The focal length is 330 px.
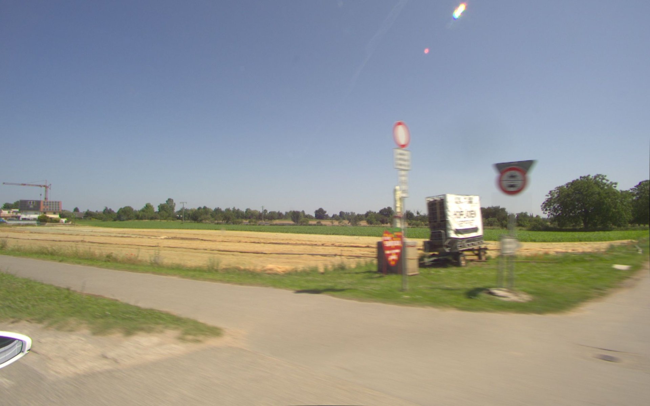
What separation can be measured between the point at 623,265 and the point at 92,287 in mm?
17375

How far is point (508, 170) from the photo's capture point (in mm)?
7064

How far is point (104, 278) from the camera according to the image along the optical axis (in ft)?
30.5

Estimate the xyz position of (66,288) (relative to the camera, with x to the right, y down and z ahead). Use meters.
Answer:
(-5.45, 1.60, 6.98)

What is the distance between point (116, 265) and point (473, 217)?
1520cm

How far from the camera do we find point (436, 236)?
576 inches

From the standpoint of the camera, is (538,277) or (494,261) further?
(494,261)

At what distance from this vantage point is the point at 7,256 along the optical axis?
15419 millimetres

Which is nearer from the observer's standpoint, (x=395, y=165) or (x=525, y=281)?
(x=395, y=165)

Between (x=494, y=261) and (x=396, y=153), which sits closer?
(x=396, y=153)

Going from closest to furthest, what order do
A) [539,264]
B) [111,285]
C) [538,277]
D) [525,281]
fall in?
[111,285] < [525,281] < [538,277] < [539,264]

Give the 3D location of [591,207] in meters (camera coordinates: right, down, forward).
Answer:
(63.20, -0.47, 78.95)

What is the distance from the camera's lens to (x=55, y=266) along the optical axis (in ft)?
39.9

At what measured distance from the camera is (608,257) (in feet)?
46.0

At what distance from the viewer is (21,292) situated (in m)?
6.34

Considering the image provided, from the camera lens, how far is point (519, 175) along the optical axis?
22.8 ft

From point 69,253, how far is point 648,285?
2239 cm

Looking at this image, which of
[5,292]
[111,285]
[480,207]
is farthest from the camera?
[480,207]

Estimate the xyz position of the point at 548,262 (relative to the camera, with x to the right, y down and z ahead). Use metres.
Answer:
(9.52, 2.19, 14.20)

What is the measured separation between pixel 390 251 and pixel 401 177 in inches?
150

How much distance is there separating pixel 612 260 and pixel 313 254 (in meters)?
14.6

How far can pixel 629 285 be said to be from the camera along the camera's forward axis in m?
8.93

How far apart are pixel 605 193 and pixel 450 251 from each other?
87.8 meters
